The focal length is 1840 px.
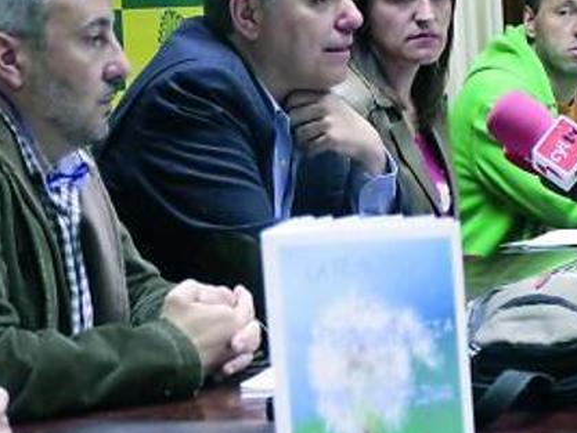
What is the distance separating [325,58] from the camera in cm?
302

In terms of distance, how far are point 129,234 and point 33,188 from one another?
16.1 inches

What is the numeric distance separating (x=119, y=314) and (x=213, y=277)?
14.1 inches

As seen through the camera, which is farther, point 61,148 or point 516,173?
point 516,173

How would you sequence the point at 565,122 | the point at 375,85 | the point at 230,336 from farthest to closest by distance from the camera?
the point at 375,85, the point at 565,122, the point at 230,336

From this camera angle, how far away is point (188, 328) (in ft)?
6.92

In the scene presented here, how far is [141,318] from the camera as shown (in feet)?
7.99

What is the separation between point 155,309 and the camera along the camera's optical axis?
244 cm

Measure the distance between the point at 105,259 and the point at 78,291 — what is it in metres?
0.07

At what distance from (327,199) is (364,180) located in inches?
3.1

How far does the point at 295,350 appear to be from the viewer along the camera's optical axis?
127 cm

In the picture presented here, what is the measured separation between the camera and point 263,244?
1252 millimetres

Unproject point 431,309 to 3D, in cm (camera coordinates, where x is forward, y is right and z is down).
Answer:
(128, 10, 6)

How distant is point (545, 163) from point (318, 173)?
558 mm

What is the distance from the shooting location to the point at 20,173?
2253 millimetres

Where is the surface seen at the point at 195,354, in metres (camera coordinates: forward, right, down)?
(2.06, -0.10, 0.16)

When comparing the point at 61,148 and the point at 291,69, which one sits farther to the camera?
the point at 291,69

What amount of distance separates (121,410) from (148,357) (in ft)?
0.23

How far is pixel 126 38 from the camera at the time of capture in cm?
494

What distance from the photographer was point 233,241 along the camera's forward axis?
272cm

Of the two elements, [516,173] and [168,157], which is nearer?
[168,157]

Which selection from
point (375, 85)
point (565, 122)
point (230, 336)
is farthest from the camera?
point (375, 85)

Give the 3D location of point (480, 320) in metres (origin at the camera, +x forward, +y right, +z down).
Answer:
(1.99, 0.21, 0.11)
